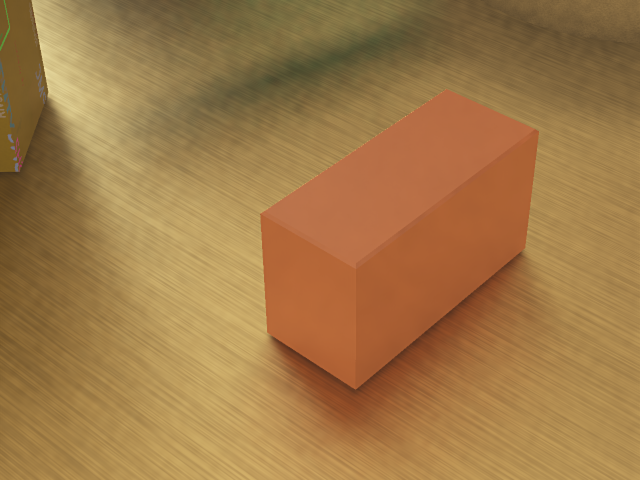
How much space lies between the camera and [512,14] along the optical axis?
0.566m

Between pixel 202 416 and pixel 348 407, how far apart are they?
45 millimetres

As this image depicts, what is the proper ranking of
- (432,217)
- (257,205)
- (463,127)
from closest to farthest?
1. (432,217)
2. (463,127)
3. (257,205)

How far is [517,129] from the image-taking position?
1.334 feet

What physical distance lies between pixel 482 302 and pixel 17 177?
0.188 m

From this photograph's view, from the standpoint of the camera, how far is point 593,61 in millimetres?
536

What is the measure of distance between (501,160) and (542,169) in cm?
8.6

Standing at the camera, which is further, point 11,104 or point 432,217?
point 11,104

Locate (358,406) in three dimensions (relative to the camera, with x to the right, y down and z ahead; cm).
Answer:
(1.2, 5.2, 38.4)

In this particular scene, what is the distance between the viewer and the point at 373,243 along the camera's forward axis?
1.191 ft

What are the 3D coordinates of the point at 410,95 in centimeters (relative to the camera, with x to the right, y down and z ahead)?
(3.8, -6.1, 51.8)

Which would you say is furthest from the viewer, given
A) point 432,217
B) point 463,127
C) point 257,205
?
point 257,205

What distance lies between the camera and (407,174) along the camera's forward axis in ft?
1.275

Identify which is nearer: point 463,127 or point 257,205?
point 463,127

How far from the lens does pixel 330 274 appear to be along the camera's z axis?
36.6 cm

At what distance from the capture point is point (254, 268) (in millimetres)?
435

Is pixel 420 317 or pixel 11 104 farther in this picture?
pixel 11 104

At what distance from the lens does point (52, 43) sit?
55.5cm

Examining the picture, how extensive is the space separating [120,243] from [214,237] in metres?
0.034

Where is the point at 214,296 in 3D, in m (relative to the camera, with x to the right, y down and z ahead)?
(-0.036, 0.019, 0.424)

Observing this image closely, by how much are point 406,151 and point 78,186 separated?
0.467 feet

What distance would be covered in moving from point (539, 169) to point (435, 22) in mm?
118

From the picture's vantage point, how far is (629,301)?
1.374 ft
